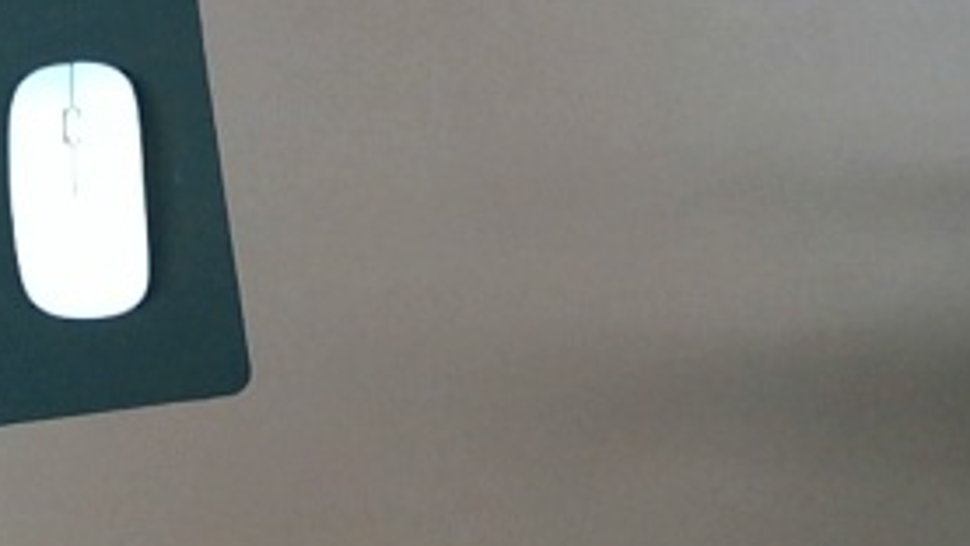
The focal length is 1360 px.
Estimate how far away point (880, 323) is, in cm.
62.2
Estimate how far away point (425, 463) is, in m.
0.63
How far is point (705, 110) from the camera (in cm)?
61.0
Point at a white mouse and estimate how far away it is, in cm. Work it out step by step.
Location: (78, 134)
Endpoints: (69, 65), (85, 320)
Size in the image = √((85 - 69)² + (320 - 65)²) = 256 px
Physical size ≈ 11.4 cm
Depth = focal length · physical size / size in the image = 1360 · 11.4 / 256 = 60.6 cm
